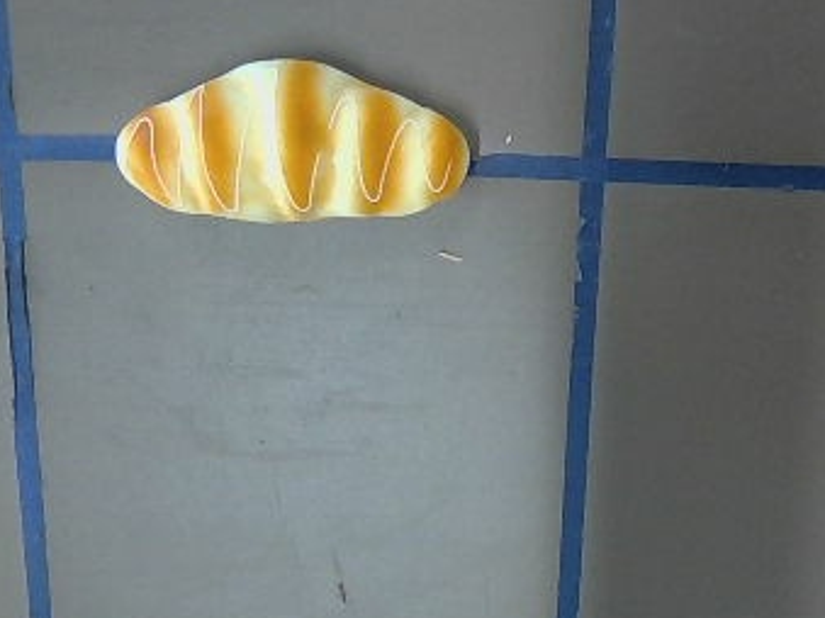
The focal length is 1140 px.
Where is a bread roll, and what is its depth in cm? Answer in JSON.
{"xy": [281, 139], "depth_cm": 42.6}
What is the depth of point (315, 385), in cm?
48.7
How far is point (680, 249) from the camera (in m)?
0.470
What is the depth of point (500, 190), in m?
0.464
